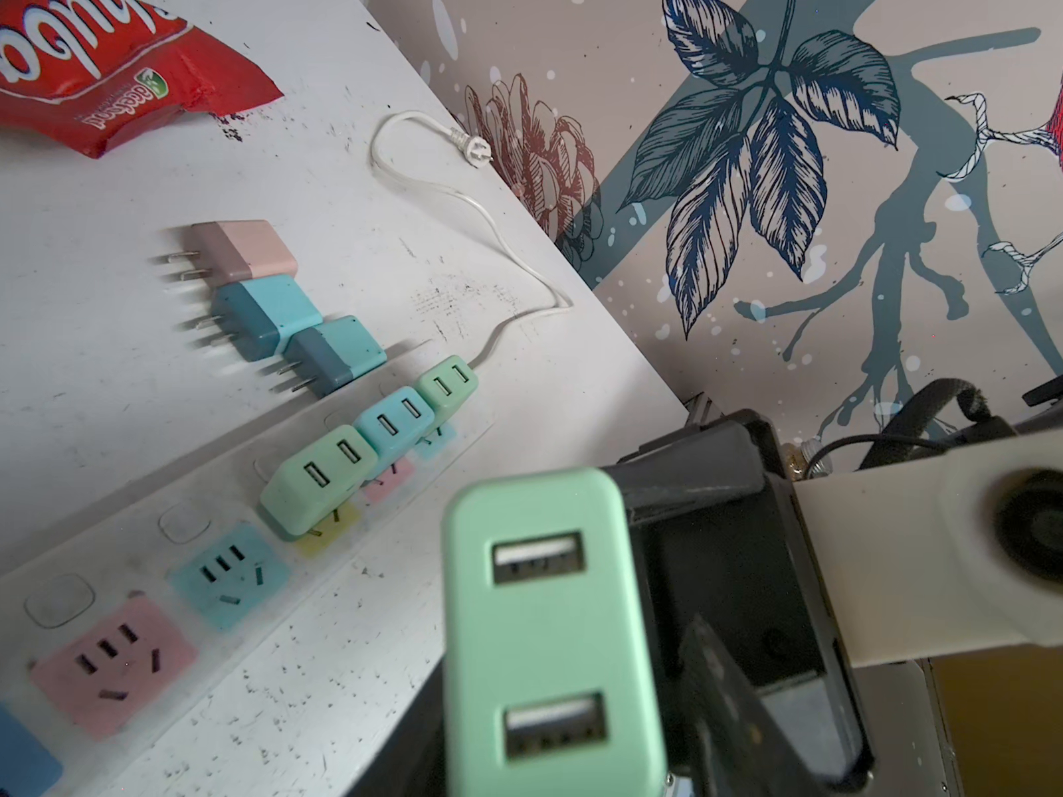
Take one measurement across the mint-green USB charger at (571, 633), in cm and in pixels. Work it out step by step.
Physical span ≈ 2.5 cm
Edge pixels: (446, 635), (644, 632)
Span in pixels = √((644 − 446)² + (635 − 632)²) = 198 px
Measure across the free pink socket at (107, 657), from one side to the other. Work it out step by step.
Physical span ≈ 3.3 cm
Edge pixels: (86, 633), (147, 703)
Span in pixels = √((147 − 86)² + (703 − 633)²) = 93 px
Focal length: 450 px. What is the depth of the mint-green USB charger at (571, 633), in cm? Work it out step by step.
Distance from the camera = focal length × physical span / span in pixels = 450 × 2.5 / 198 = 5.7 cm
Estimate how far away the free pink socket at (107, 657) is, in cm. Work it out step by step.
Distance from the camera = focal length × physical span / span in pixels = 450 × 3.3 / 93 = 16.0 cm
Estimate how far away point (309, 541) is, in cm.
22.9
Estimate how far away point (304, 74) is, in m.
0.43
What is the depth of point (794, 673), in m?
0.12
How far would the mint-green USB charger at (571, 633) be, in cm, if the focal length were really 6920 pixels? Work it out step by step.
Distance from the camera = focal length × physical span / span in pixels = 6920 × 2.5 / 198 = 87.4 cm
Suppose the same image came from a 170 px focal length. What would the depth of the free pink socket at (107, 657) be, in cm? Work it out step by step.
Distance from the camera = focal length × physical span / span in pixels = 170 × 3.3 / 93 = 6.0 cm
